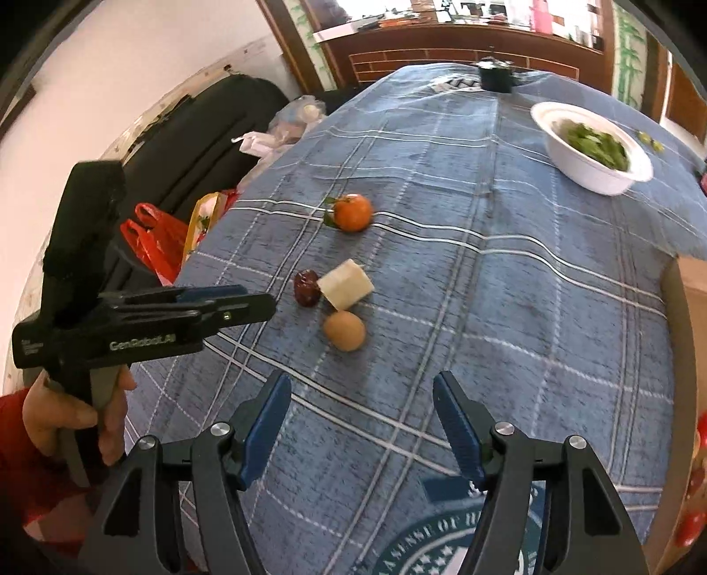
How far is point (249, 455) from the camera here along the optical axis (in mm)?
67

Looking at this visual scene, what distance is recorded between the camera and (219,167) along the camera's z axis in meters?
0.874

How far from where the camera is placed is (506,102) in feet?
0.956

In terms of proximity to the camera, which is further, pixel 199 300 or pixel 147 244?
pixel 147 244

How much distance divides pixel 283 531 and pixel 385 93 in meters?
0.592

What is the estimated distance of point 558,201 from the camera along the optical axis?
0.196 m

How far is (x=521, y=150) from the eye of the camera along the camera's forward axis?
0.770 feet

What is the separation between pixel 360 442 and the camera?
0.158 meters

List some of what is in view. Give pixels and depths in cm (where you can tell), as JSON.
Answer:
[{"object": "tangerine", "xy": [352, 212], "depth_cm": 22.4}, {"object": "small tan round fruit", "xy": [343, 330], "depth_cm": 18.0}, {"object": "pale cut chunk", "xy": [345, 284], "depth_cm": 18.6}, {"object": "white bowl", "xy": [588, 168]}, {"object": "dark red wrinkled fruit", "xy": [305, 288], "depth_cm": 20.9}]

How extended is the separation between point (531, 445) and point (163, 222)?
41.51 inches

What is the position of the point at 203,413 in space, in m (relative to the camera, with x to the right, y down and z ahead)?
(-0.139, 0.097, 0.198)

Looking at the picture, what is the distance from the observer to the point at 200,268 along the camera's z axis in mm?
280

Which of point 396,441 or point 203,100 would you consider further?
point 203,100

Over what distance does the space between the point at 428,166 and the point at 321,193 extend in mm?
120

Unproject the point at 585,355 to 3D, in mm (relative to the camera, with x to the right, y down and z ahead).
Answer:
(156, 35, 137)

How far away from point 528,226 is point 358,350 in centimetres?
17.3

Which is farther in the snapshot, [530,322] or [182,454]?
[530,322]

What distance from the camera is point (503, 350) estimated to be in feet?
0.516
